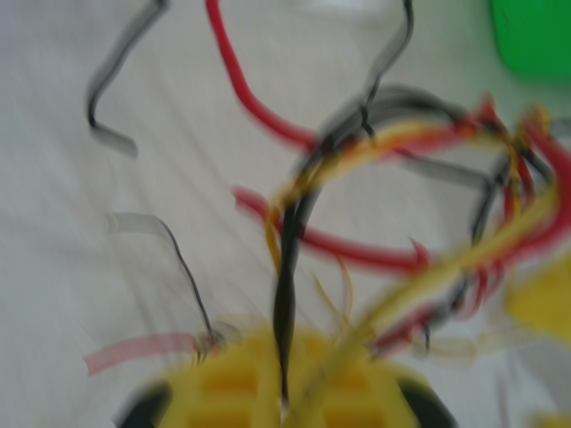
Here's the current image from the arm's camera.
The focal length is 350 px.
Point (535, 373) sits 33.2 cm from the camera.
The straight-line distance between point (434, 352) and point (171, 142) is 26.9 cm.
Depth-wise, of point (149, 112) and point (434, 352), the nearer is point (149, 112).
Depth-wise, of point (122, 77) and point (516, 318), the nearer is point (516, 318).
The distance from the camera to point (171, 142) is 23.8 cm.
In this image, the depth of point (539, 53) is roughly 31.9 cm.
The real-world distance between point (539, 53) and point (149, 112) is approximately 34.6 cm.
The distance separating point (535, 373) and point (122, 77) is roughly 43.7 cm.
